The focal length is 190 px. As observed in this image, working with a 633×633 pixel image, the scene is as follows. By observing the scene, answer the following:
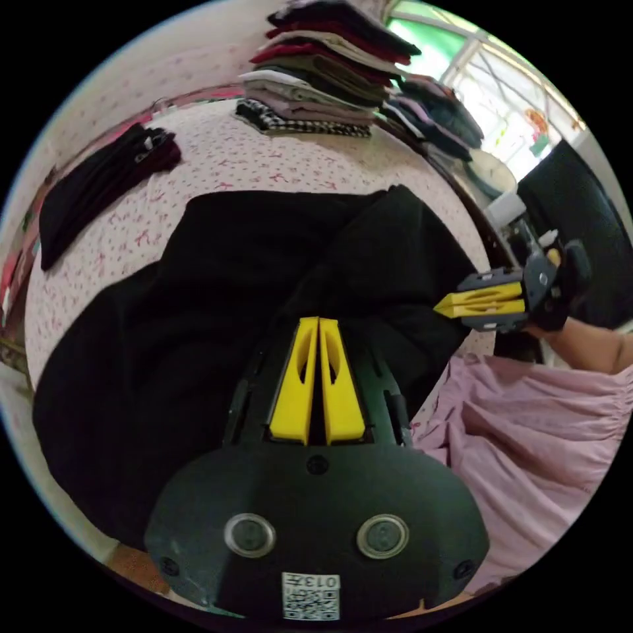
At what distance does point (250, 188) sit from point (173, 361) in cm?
27.8

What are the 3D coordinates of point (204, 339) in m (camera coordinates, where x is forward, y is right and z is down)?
(0.141, -0.099, 0.016)

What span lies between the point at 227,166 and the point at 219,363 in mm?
358

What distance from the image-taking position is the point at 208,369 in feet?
0.444

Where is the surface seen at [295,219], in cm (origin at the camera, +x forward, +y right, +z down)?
(18.1, -2.6, -10.9)

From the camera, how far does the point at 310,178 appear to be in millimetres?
286

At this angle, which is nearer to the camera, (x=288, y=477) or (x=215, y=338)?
(x=288, y=477)

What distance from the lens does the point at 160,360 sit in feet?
0.402

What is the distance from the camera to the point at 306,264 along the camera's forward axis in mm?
189

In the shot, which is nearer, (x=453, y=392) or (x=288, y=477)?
(x=288, y=477)

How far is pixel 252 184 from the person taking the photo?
0.250 meters

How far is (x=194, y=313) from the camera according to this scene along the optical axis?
5.49 inches

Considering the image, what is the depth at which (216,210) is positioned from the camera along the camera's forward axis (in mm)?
159

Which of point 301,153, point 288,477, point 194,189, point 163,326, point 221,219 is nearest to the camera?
point 288,477

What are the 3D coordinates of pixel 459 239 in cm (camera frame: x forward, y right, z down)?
(36.8, 35.8, -21.1)

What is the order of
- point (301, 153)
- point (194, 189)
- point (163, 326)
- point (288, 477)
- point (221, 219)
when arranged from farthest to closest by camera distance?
point (301, 153)
point (194, 189)
point (221, 219)
point (163, 326)
point (288, 477)

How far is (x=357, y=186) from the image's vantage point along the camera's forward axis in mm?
312

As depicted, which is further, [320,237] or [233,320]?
[320,237]

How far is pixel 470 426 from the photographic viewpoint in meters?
0.199

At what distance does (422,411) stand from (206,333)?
277 millimetres

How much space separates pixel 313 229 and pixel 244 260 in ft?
0.266

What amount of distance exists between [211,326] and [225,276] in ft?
0.149

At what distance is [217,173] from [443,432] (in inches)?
22.12
